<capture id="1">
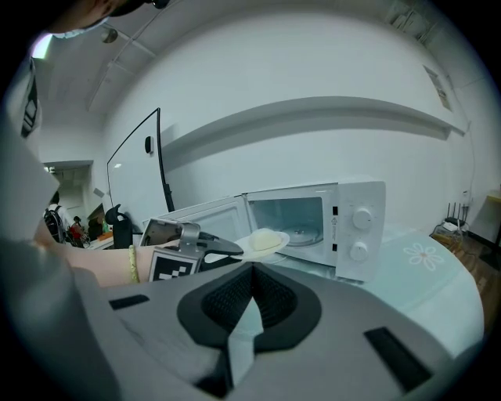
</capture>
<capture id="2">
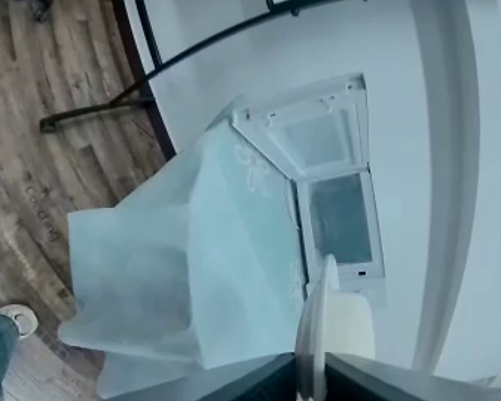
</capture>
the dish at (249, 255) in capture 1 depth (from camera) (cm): 24.1
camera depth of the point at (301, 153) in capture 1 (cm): 71.9
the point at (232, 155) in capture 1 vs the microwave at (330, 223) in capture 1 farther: point at (232, 155) in capture 1
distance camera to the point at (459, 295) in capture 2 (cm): 82.4
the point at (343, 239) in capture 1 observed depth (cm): 22.7
